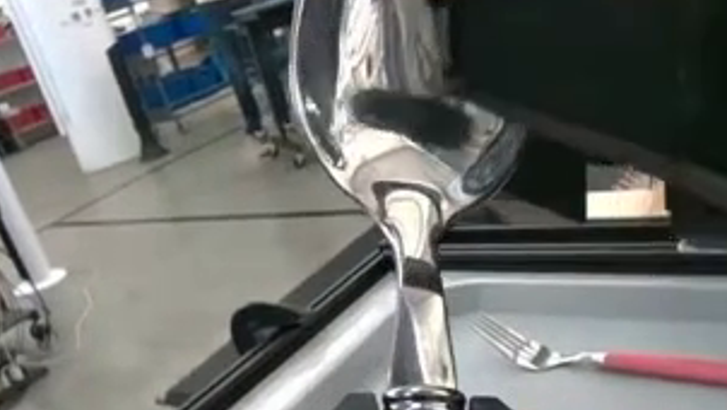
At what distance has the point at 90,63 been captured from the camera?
5.706 metres

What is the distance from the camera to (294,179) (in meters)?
4.835

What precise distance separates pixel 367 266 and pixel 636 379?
33.4 centimetres

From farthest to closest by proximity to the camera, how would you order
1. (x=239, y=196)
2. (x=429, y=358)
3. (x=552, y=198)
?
(x=239, y=196), (x=552, y=198), (x=429, y=358)

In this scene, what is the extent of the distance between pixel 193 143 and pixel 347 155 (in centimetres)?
621.2

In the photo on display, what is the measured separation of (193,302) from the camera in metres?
3.455

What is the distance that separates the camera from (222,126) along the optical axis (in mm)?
6232

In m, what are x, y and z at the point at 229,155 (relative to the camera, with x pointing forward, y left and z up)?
(5.727, 0.973, 0.346)

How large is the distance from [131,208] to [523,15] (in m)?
5.219

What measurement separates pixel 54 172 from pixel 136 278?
7.931ft

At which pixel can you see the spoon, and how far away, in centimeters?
(405, 73), 11.9 centimeters

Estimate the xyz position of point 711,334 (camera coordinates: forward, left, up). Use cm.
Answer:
(53.4, -24.0, -8.9)

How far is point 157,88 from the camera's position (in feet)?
18.895

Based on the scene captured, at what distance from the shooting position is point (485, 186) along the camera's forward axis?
0.118 metres

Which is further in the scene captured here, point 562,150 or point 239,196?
point 239,196

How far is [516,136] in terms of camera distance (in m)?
0.121

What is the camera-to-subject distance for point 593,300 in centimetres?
60.4

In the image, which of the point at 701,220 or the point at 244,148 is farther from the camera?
the point at 244,148
